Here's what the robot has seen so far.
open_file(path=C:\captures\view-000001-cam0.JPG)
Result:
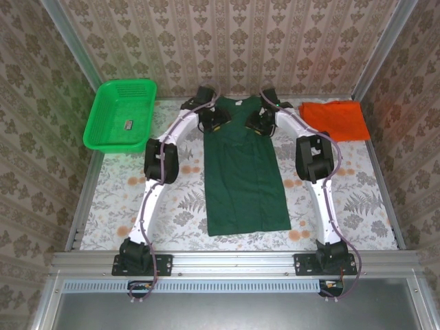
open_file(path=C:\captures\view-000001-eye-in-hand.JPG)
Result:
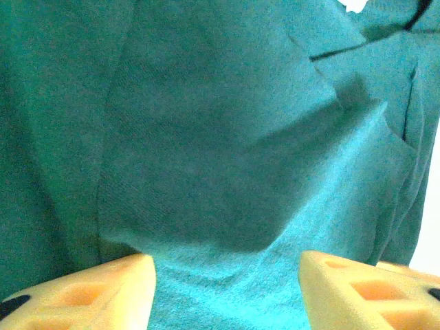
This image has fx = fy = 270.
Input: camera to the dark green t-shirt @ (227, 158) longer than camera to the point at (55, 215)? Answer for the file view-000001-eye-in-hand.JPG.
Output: Yes.
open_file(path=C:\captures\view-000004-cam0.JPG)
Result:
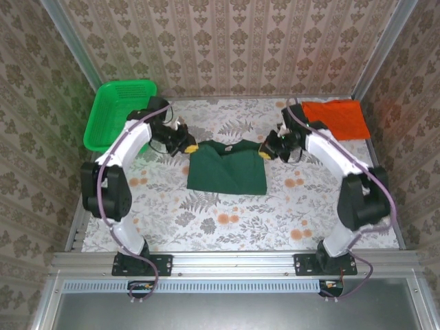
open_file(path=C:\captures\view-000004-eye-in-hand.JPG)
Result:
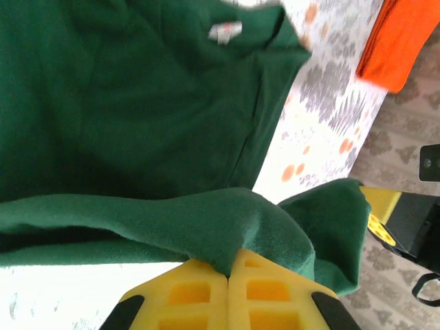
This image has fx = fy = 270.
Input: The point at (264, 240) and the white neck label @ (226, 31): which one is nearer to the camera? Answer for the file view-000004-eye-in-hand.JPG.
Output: point at (264, 240)
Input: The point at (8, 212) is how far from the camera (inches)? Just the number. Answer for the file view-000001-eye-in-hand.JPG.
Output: 2.8
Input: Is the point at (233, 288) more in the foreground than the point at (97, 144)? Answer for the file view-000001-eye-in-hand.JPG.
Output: No.
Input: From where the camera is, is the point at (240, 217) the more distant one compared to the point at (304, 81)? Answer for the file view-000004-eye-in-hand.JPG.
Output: No.
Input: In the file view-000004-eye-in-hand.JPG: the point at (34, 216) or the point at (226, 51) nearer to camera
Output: point at (34, 216)
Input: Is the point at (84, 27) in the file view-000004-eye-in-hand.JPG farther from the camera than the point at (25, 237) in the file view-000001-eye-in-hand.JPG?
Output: Yes.
